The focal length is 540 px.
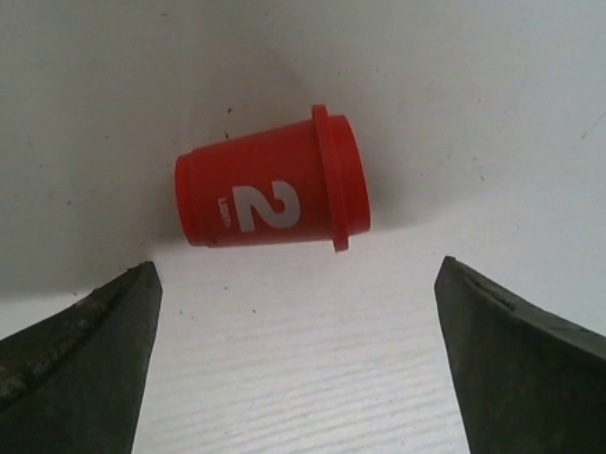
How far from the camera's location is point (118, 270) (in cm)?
14.2

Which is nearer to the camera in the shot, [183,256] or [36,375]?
[36,375]

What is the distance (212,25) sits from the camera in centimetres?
13.0

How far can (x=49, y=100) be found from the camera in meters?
0.127

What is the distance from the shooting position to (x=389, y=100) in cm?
14.5

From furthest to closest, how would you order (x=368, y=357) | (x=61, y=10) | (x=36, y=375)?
(x=368, y=357)
(x=61, y=10)
(x=36, y=375)

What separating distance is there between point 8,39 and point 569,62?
0.482 ft

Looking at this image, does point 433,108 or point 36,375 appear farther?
point 433,108

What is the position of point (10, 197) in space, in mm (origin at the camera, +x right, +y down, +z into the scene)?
(-74, -7, 131)

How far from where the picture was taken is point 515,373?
3.80 inches

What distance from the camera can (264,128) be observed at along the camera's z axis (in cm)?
14.0

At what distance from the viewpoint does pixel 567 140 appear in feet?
0.522

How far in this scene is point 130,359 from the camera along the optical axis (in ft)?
0.382

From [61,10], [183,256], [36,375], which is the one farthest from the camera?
[183,256]

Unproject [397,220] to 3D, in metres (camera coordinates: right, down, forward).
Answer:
(0.026, -0.002, 0.155)

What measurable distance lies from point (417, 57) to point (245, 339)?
3.58 inches

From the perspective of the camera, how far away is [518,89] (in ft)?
0.497

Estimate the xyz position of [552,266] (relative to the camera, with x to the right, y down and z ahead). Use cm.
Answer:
(7.5, 1.2, 17.0)

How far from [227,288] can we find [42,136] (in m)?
0.063

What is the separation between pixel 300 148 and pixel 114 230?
0.185 ft

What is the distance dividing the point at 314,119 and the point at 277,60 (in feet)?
0.085

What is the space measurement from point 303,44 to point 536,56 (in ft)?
0.213

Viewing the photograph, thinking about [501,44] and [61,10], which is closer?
[61,10]
